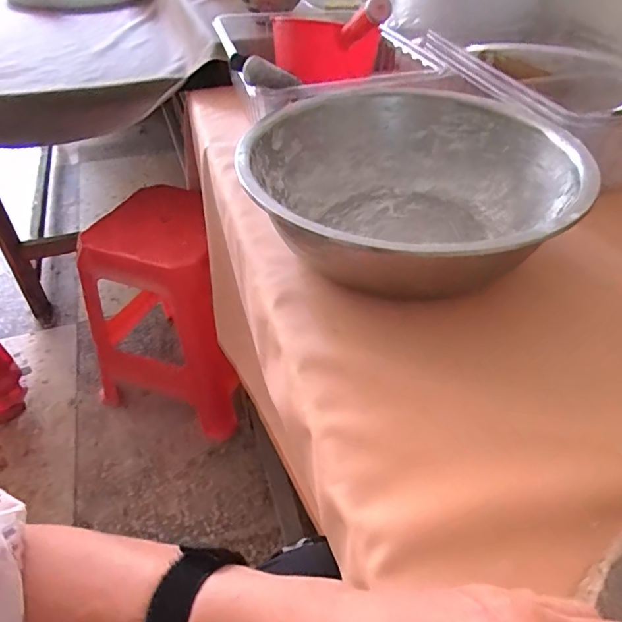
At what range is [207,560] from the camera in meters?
0.224

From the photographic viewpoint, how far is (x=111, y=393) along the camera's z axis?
1.226 metres

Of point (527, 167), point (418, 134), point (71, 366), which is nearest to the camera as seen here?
point (527, 167)

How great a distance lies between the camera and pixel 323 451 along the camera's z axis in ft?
1.203

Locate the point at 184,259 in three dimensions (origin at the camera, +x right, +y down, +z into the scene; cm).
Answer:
(-25.0, -10.2, 97.9)

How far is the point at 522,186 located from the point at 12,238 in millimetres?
1383

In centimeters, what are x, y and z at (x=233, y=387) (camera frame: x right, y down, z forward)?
(-17.9, 17.8, 114.7)

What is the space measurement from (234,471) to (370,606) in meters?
1.024

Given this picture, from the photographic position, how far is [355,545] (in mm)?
316

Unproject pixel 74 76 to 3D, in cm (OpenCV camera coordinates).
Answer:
(-47.1, -46.7, 98.5)

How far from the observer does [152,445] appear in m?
1.185

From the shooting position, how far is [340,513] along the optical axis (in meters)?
0.341

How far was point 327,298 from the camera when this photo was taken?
1.491 ft

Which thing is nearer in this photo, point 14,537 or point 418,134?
point 14,537

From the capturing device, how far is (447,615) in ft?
0.621

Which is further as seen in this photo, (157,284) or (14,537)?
(157,284)

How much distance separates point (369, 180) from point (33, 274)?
3.850 ft

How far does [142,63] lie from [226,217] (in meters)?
0.756

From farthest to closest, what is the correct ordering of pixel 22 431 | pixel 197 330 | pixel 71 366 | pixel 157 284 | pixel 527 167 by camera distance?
pixel 71 366
pixel 22 431
pixel 197 330
pixel 157 284
pixel 527 167

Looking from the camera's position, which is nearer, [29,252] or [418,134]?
[418,134]

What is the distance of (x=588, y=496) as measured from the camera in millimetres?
331

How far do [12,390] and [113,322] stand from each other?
0.962ft

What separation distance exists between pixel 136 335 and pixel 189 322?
0.434 meters
